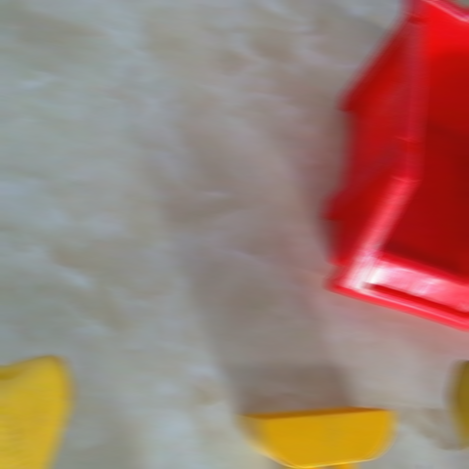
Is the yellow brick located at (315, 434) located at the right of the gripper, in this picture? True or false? true
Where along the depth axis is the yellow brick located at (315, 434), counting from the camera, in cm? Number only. 16.0
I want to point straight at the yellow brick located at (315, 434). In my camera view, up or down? down
